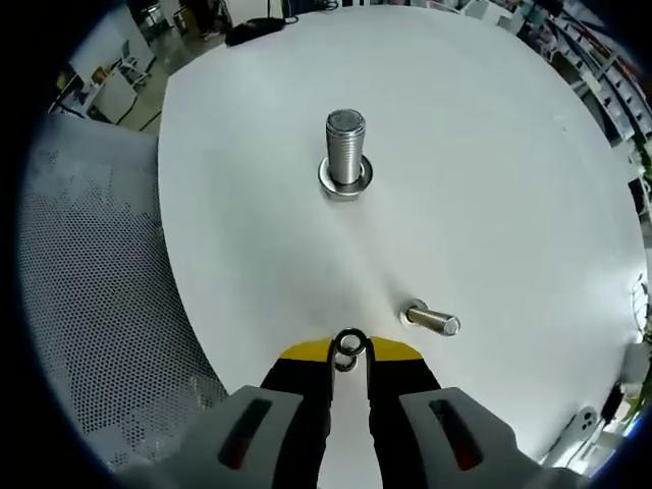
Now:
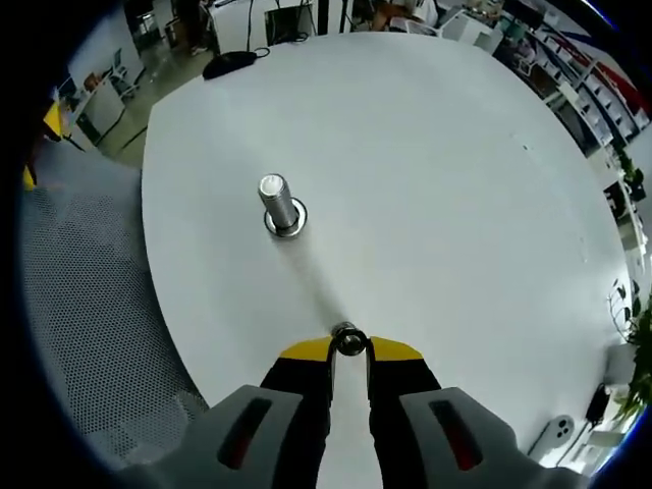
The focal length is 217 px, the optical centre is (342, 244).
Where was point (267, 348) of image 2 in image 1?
[316, 334]
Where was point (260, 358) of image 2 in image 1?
hidden
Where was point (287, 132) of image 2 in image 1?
[331, 90]
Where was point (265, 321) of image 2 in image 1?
[314, 300]
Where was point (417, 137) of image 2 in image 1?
[467, 105]
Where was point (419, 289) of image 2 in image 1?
[484, 263]
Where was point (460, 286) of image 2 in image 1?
[520, 262]
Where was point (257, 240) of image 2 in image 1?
[304, 202]
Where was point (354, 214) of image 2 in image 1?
[416, 176]
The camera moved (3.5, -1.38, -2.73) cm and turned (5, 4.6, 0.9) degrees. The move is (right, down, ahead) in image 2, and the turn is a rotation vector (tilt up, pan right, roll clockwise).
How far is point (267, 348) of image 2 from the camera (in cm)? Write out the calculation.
Same point in image 1: (316, 334)
Lens distortion: too large to triangulate
Estimated depth ≈ 15.8 cm
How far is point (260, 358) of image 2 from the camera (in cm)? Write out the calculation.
Same point in image 1: hidden, so can't triangulate
Estimated depth ≈ 15.5 cm
